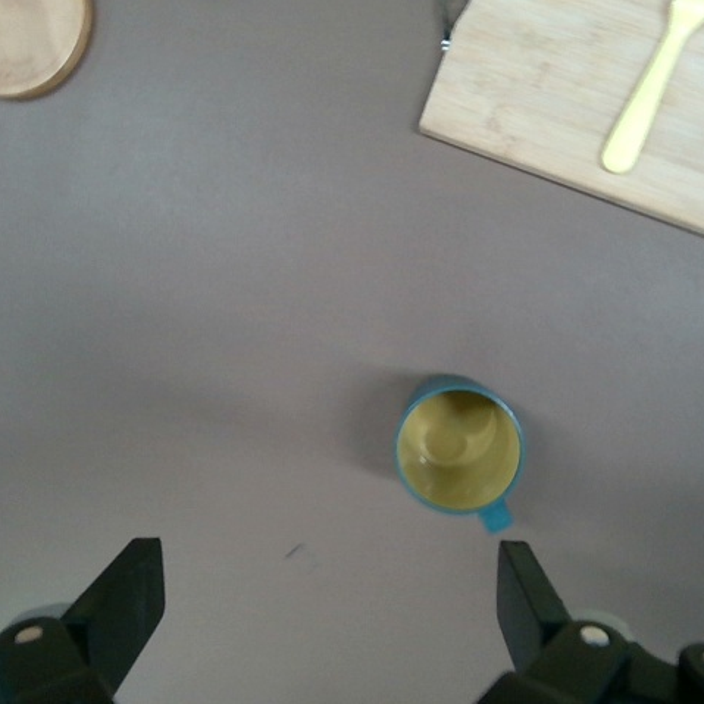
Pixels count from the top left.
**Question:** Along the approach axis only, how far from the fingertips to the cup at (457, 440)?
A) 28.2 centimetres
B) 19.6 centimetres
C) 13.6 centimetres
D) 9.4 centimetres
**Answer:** A)

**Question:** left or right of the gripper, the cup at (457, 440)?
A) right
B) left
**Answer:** A)

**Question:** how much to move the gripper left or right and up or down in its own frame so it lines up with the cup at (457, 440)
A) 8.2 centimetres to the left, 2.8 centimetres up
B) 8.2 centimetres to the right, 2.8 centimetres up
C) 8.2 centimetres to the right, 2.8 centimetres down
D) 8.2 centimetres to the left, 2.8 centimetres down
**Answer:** C)

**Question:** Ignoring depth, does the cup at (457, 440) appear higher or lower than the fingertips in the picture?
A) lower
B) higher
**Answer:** B)

